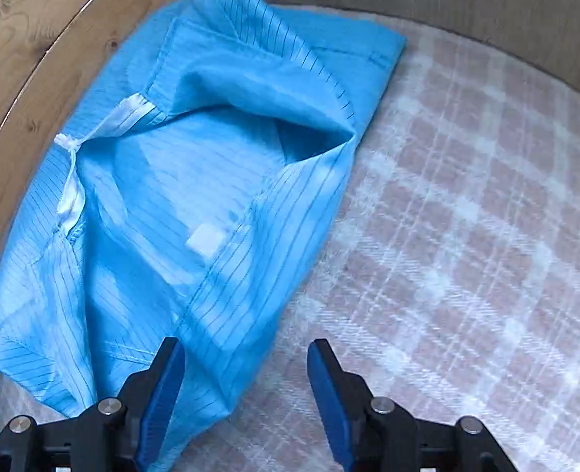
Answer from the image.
- the spot at pixel (467, 340) camera distance: 11 centimeters
- additional distance the spot at pixel (162, 3) beyond the spot at pixel (463, 88): 11 centimeters
- the spot at pixel (42, 412) z-depth: 17 centimeters
- the spot at pixel (426, 147) camera depth: 14 centimeters
- camera depth of the spot at pixel (497, 114): 13 centimeters
- the spot at pixel (426, 147) distance from the spot at pixel (162, 3): 30 centimeters
- the spot at pixel (497, 114) distance from the spot at pixel (467, 340): 11 centimeters
- depth of the spot at pixel (303, 397): 12 centimeters
